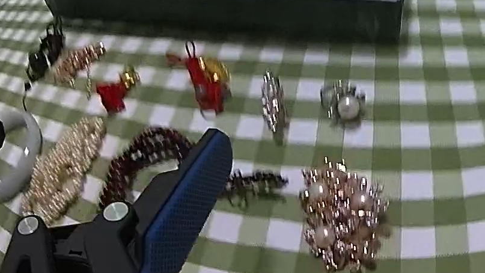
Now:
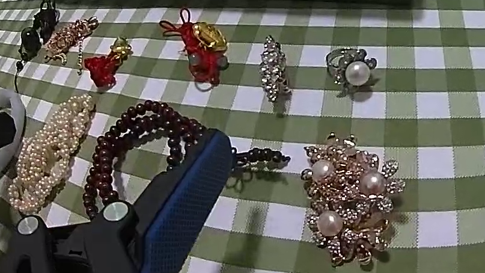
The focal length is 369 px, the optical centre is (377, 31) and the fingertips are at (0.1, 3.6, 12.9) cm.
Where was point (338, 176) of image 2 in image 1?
[331, 196]
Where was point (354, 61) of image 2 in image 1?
[346, 95]
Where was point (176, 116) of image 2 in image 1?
[185, 141]
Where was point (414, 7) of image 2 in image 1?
[400, 44]
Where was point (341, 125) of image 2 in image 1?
[333, 152]
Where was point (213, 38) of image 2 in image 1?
[216, 70]
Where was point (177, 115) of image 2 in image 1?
[186, 140]
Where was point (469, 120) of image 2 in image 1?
[447, 148]
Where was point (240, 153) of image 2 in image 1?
[243, 175]
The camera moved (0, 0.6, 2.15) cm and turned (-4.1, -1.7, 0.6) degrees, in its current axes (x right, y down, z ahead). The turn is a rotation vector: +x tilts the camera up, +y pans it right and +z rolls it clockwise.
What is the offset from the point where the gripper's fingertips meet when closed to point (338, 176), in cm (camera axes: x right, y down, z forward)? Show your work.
Match in image 1: (331, 196)
Lens distortion: too large to triangulate
Estimated depth: about 12.6 cm
Right of the camera: about -1.4 cm
Down from the camera: about 5.3 cm
From the fingertips = (right, down, depth) - fingertips = (-1.4, 5.3, 12.6) - (0.1, 3.6, 12.9) = (-1.5, 1.7, -0.3) cm
Between the fingers? maybe
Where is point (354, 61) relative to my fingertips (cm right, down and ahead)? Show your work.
Match in image 1: (346, 95)
Lens distortion: small
Without the rotation = (346, 95) rotated by (4.1, 1.7, -0.6) degrees = (358, 68)
Disparity in y = 68 - 61 = 7 px, too small to triangulate
Estimated depth: about 16.5 cm
Right of the camera = (x - centre x) * depth / focal length = (354 - 377) * 16.5 / 369 = -1.0 cm
Down from the camera = (y - centre y) * depth / focal length = (61 - 31) * 16.5 / 369 = 1.3 cm
From the fingertips = (right, down, depth) - fingertips = (-1.0, 1.3, 16.5) - (0.1, 3.6, 12.9) = (-1.1, -2.3, 3.6) cm
Between the fingers? no
